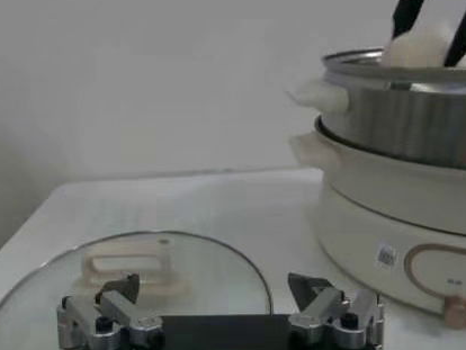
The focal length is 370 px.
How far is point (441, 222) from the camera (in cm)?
29.8
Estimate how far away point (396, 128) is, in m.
0.30
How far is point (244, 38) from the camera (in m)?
0.62
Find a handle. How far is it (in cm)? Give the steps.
Pixel: (313, 153)
Endpoints: (303, 165), (324, 142)
Size in the image = sqrt((324 - 303)^2 + (165 - 142)^2) = 31 px
Actual size: about 3.1 cm
Distance = focal length * actual size / size in the image = 370 * 3.1 / 31 = 37.0 cm
